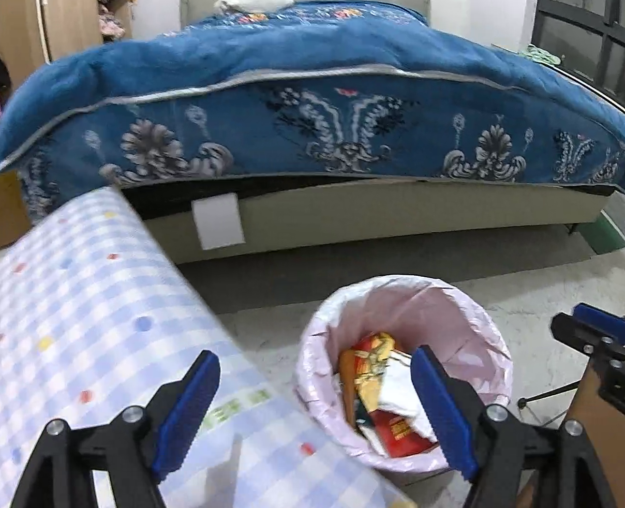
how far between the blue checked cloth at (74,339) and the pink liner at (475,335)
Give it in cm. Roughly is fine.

46

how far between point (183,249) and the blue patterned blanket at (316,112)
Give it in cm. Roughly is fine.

36

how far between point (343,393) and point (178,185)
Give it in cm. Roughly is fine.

43

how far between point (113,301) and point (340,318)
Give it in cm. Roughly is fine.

27

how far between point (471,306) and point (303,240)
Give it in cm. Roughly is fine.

36

